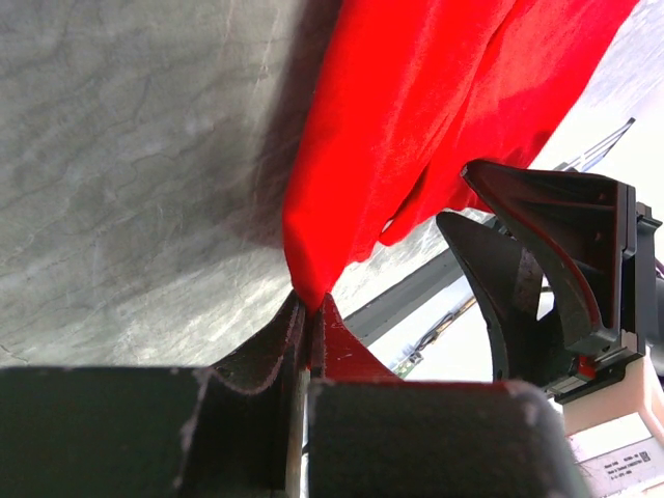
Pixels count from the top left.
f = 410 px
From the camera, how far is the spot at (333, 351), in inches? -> Roughly 3.5 inches.
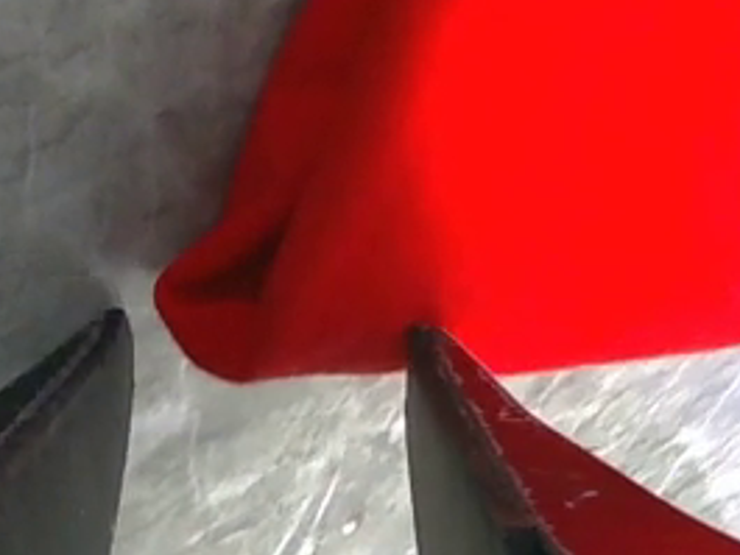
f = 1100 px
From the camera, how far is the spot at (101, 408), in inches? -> Roughly 5.1 inches.
